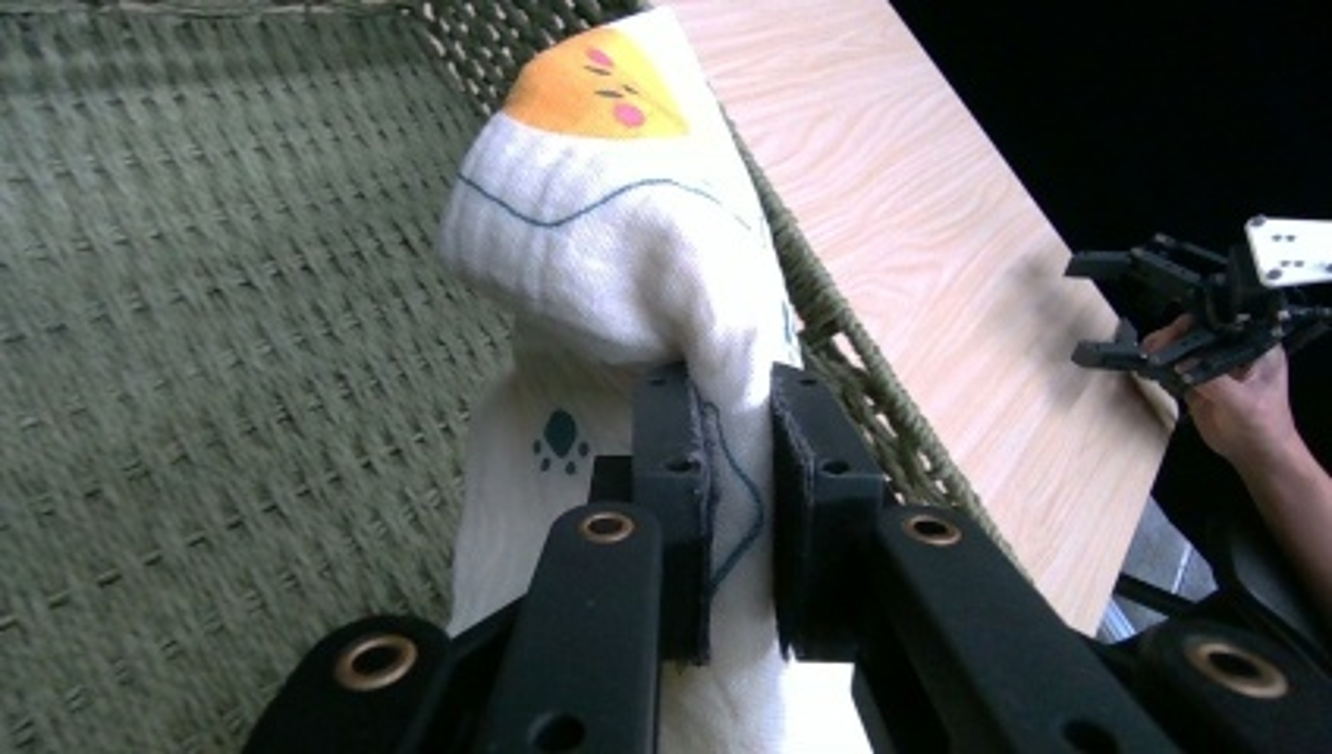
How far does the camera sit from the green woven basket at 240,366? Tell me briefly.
From the lens, the green woven basket at 240,366 is about 0.221 m away.
